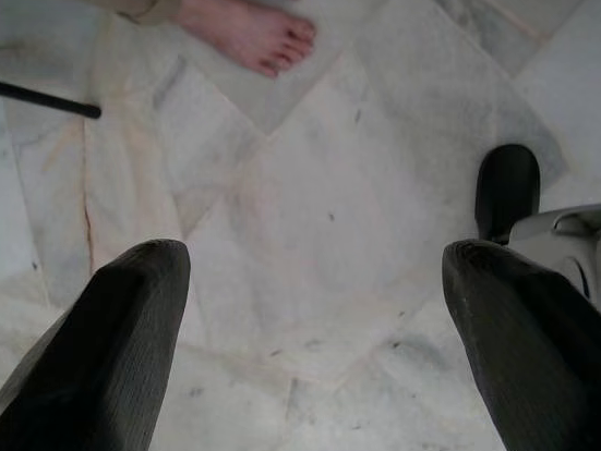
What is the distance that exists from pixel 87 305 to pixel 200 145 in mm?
666

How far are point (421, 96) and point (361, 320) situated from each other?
0.33 metres

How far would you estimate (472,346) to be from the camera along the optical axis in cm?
9.1

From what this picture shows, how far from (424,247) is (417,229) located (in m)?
0.03

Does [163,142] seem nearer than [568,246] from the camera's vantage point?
No

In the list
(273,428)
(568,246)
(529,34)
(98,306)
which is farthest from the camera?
(273,428)

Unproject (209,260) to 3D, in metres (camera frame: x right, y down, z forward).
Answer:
(-0.147, 0.057, 0.710)

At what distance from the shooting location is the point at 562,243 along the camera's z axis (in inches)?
11.34

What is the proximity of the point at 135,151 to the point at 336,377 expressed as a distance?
49.5 cm

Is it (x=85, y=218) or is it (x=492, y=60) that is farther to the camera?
(x=85, y=218)

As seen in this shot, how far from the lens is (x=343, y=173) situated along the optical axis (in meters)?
0.64

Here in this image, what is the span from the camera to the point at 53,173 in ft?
2.63

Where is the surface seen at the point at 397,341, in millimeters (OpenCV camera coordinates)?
(138, 165, 633)

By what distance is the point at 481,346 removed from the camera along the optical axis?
86 mm

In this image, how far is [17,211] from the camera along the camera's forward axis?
32.73 inches

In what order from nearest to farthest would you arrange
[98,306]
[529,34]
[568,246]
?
[98,306], [568,246], [529,34]

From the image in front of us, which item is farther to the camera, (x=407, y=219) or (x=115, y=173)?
(x=115, y=173)

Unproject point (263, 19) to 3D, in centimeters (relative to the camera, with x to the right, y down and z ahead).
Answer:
(-5.3, -29.4, 61.8)

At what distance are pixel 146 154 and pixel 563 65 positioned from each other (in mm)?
622

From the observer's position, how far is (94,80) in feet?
2.52

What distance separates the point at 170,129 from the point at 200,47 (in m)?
0.14

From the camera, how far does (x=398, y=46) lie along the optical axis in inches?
23.85

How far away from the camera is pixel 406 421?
0.64 meters
